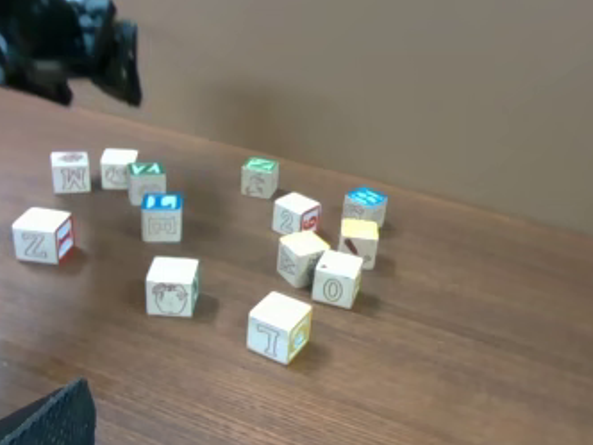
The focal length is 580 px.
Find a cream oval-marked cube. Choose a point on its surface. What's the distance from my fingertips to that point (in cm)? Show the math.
Where the fingertips would meet: at (373, 416), depth ≈ 9.5 cm
Cream oval-marked cube: at (275, 333), depth ≈ 35.8 cm
Ahead = object depth - fingertip depth = 35.8 - 9.5 = 26.3 cm
Right of the fingertips ≈ -6.1 cm
Down from the fingertips ≈ 4.5 cm
Total distance = √(ahead² + right² + down²) = √(26.3² + (-6.1)² + 4.5²) = 27.4 cm
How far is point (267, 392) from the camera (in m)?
0.343
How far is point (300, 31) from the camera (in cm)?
61.3
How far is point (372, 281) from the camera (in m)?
0.465
